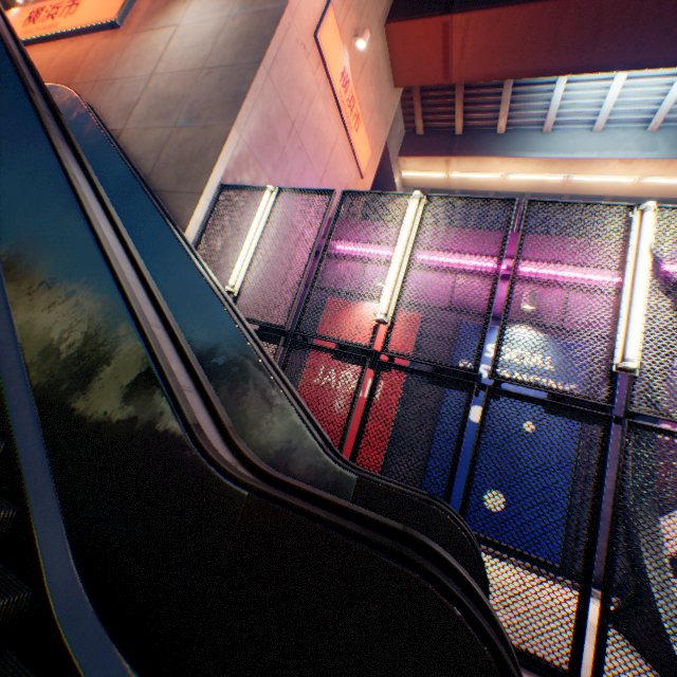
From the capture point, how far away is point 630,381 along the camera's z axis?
3.37 metres

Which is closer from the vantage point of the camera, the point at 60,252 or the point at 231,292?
the point at 60,252

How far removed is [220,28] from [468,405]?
924cm

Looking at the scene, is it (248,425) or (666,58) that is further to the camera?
(666,58)

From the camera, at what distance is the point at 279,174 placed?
303 inches

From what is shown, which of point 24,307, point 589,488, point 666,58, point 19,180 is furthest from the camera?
point 666,58

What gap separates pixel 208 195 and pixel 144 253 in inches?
65.1

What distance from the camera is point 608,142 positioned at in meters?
13.2

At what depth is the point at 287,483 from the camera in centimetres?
175

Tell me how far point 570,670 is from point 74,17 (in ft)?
54.3

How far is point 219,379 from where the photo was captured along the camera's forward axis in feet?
13.3

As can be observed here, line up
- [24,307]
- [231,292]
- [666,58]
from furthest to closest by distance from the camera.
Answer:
1. [666,58]
2. [231,292]
3. [24,307]

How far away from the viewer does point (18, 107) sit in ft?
11.2

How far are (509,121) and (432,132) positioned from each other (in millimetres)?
3266

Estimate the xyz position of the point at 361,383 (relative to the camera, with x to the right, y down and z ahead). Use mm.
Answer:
(282, 558, 4199)

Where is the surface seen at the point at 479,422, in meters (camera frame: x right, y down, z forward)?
(1.53, 0.91, 3.67)

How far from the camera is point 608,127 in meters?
13.3

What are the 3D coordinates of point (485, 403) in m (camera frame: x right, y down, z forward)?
(1.63, 0.72, 3.76)

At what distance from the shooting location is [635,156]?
500 inches

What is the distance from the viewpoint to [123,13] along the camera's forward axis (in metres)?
8.72

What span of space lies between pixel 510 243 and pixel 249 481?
346 inches

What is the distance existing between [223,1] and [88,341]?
31.3 ft

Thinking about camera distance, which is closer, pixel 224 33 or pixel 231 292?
pixel 231 292
